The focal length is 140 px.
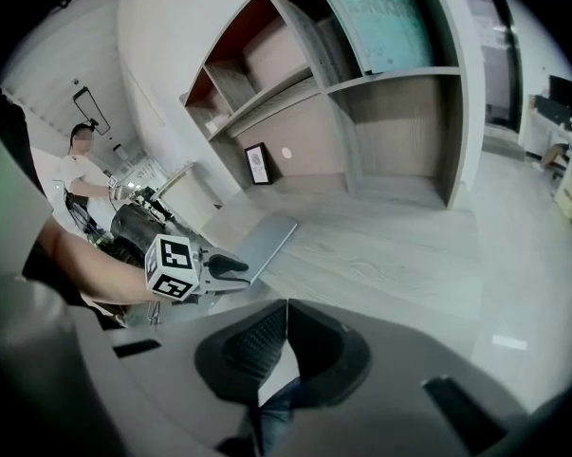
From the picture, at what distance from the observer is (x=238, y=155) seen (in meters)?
0.72

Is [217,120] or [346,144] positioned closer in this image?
[346,144]

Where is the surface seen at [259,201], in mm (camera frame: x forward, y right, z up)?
(625, -118, 121)

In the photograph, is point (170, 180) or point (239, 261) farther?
point (170, 180)

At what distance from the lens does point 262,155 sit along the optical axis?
0.63 metres

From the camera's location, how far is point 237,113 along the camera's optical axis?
374mm

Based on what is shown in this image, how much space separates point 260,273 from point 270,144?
54.4cm

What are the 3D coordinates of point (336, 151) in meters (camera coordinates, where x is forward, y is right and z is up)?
(0.443, 0.172, 0.267)

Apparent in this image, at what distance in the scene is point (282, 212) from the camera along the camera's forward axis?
48.5 cm

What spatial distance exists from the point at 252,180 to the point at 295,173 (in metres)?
0.28

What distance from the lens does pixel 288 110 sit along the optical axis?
41.2cm

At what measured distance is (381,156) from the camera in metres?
0.36

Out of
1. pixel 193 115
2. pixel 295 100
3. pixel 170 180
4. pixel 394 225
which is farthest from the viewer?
pixel 170 180

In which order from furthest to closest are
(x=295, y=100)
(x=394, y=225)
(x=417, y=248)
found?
(x=295, y=100), (x=394, y=225), (x=417, y=248)

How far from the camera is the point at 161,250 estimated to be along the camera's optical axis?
175 mm

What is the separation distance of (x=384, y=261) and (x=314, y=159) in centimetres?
44.9

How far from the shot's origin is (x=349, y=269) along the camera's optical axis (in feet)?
0.84

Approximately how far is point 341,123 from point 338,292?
0.36 m

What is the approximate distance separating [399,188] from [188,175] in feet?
4.40

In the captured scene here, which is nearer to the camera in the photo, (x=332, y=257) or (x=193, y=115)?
(x=332, y=257)

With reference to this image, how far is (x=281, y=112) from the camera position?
1.417 feet

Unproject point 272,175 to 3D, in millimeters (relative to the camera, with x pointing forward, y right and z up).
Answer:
(752, -73, 287)

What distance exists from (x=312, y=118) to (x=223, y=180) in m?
1.05
